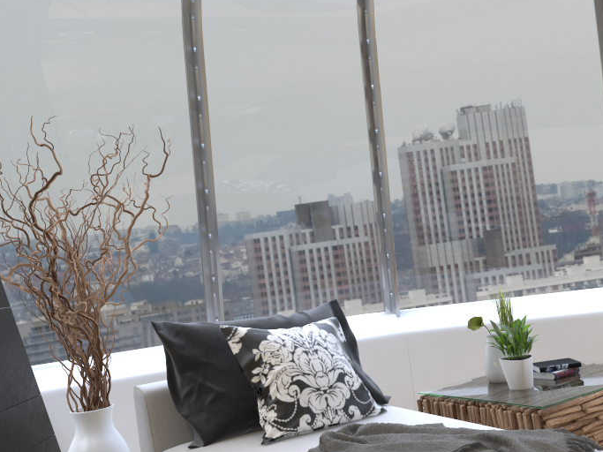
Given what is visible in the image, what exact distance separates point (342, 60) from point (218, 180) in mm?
1155

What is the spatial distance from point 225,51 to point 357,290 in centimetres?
192

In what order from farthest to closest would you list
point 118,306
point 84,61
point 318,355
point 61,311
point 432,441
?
point 118,306
point 84,61
point 61,311
point 318,355
point 432,441

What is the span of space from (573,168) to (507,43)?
3.07 feet

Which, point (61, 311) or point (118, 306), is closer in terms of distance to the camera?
point (61, 311)

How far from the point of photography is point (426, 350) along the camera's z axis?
5.17 meters

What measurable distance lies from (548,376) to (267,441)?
62.3 inches

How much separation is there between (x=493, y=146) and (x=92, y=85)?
2.62 meters

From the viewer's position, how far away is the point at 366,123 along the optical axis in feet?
17.7

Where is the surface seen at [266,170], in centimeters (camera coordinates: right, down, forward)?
(-24, -37, 529)

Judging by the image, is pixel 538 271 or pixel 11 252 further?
pixel 538 271

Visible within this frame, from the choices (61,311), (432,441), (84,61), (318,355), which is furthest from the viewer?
(84,61)

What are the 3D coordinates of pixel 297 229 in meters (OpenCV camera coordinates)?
(-0.03, 0.03, 5.44)

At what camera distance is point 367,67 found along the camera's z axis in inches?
208

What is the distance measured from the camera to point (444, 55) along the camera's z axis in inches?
204

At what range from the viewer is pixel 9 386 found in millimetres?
3197

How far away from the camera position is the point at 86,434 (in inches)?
159

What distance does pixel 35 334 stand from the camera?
5108 mm

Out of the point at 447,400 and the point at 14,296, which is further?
the point at 14,296

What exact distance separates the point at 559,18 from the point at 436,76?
2.80 feet

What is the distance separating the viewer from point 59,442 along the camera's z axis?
4.67m

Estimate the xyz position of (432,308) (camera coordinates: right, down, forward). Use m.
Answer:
(0.94, 0.59, 5.58)

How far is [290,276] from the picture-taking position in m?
5.50
